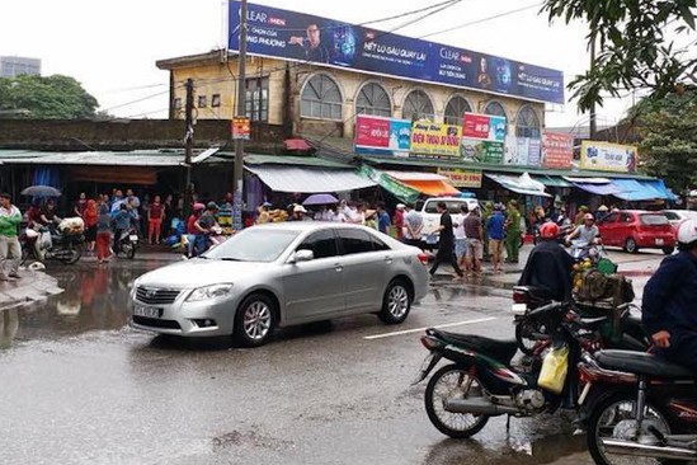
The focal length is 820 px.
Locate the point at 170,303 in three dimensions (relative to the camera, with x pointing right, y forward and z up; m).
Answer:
(-2.12, 9.75, -0.84)

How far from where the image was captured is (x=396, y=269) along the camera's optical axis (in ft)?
39.4

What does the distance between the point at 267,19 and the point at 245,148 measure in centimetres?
474

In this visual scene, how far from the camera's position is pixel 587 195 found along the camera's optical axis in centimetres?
3931

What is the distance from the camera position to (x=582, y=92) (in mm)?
6665

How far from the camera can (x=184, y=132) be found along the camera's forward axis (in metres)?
27.8

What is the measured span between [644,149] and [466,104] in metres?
11.6

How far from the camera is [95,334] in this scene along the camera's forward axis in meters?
11.0

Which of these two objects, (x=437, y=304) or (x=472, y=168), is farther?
(x=472, y=168)

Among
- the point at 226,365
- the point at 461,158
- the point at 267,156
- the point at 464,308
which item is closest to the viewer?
the point at 226,365

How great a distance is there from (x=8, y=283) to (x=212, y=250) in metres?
6.27

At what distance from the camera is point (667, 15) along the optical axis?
20.3 ft

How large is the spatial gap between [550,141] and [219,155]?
16.8 metres

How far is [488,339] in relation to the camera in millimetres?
6713

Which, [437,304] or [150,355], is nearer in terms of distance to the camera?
[150,355]

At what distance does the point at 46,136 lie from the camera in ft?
97.8

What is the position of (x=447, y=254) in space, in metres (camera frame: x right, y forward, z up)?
(2.35, 19.32, -0.53)

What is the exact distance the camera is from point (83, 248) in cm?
2424

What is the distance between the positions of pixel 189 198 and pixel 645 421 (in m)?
20.7

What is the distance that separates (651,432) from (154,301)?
246 inches

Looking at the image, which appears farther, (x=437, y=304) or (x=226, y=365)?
(x=437, y=304)

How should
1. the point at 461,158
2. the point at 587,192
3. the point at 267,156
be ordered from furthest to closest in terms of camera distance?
the point at 587,192 → the point at 461,158 → the point at 267,156

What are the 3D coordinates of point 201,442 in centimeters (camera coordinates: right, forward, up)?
(-113, 629, -162)
